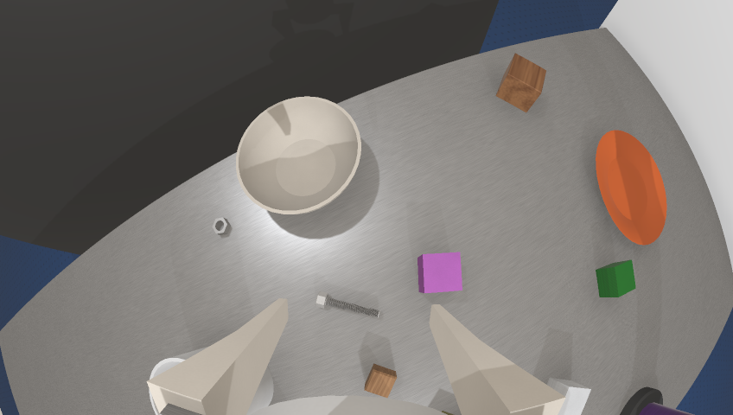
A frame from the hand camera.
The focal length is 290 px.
[request] between the bolt at pixel (343, 305) and the bowl at pixel (298, 156) which is further from camera
[reply] bowl
[request] Find the depth of the spot at (207, 342). (Unit: metres) Just the number.
[reply] 0.241
[request] Say the depth of the block at pixel (439, 272). (Unit: metres) Just the number.
[reply] 0.222
[request] Pick the nearer of the cube at pixel (380, 380) and the spot at (164, 231).
[reply] cube at pixel (380, 380)
[request] distance from the block at pixel (439, 272) to the bolt at pixel (343, 305)? (Unit: metres) Just the number.
[reply] 0.088
[request] I need to know: is the nut at pixel (218, 224) over 0.5 metres from the camera? Yes or no?
[reply] no
[request] Camera distance of the spot at (259, 230)? (Unit: metres) Just the number.
[reply] 0.270
